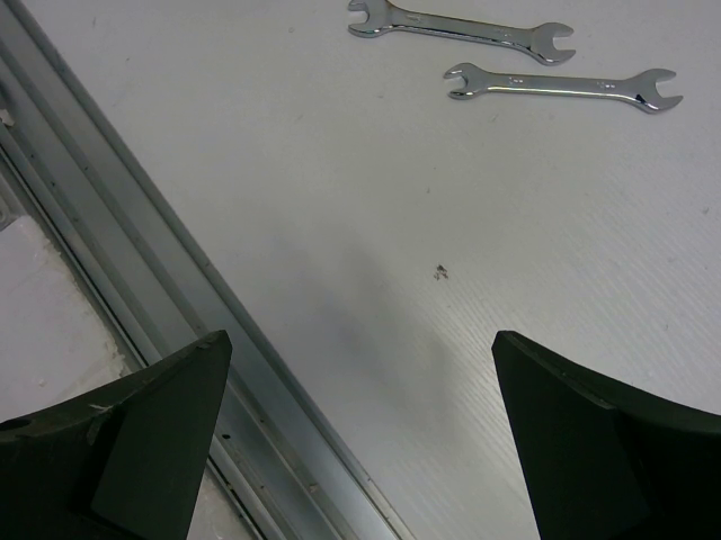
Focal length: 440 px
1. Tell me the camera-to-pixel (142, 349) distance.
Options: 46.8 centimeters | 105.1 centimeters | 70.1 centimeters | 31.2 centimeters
31.2 centimeters
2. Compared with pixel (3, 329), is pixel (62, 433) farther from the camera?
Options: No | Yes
No
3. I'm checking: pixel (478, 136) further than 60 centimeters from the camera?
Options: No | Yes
No
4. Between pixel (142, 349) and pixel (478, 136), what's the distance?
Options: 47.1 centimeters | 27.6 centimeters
27.6 centimeters
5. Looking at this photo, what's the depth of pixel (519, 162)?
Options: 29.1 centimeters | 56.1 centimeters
29.1 centimeters
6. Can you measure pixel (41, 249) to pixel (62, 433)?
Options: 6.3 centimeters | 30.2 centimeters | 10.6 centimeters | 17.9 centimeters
30.2 centimeters
